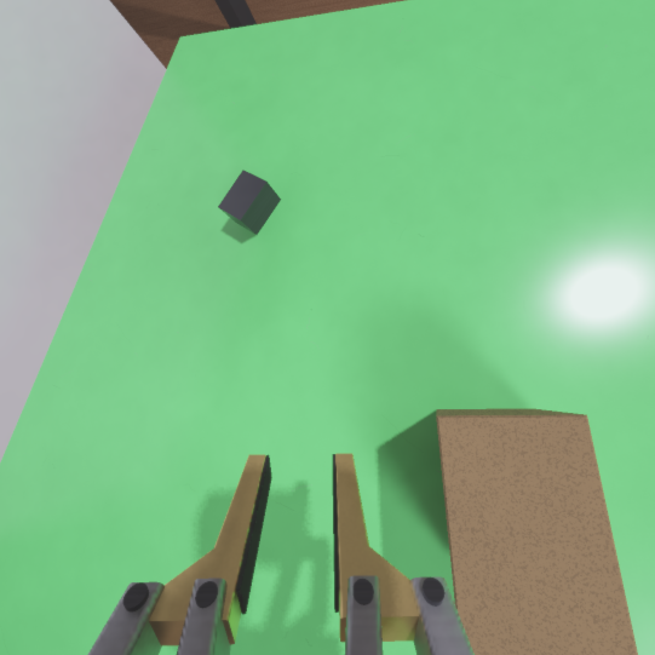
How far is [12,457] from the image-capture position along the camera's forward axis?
31.6cm

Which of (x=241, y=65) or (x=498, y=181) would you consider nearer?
(x=498, y=181)

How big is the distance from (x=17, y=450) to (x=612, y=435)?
0.494 meters

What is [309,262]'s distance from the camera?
248mm

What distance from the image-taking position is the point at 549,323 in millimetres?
183

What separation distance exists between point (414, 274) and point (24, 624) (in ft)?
1.419

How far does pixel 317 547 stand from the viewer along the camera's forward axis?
0.201 m

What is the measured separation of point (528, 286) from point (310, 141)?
0.713 feet

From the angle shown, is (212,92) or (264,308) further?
(212,92)

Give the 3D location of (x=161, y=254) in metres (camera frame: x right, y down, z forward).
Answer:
(-0.165, -0.073, 0.307)

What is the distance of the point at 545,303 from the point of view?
18.6 cm

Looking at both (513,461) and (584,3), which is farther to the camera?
(584,3)

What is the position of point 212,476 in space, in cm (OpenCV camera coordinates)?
(-8.8, 11.3, 23.7)

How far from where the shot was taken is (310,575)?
199mm

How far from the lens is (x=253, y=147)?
0.972 ft

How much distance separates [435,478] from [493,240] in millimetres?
158

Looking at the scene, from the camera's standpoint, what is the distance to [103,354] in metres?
0.304
